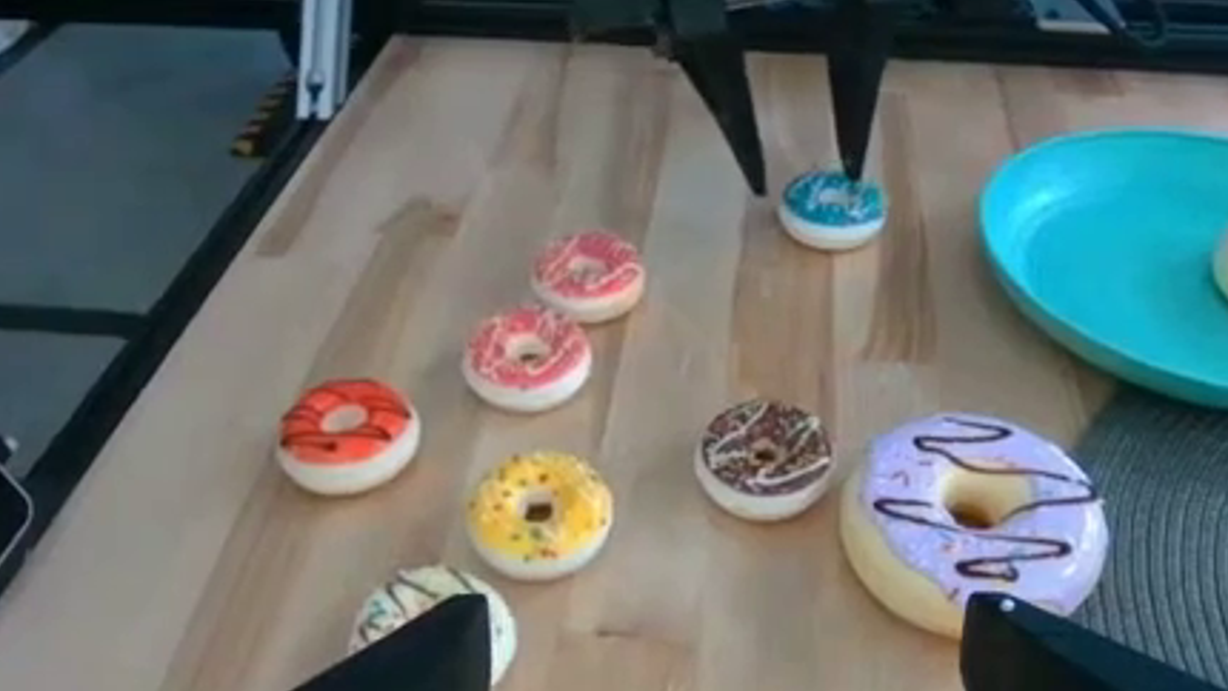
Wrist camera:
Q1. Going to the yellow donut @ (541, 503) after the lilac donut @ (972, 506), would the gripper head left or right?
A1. left

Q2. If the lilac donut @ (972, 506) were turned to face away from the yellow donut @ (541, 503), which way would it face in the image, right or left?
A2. right

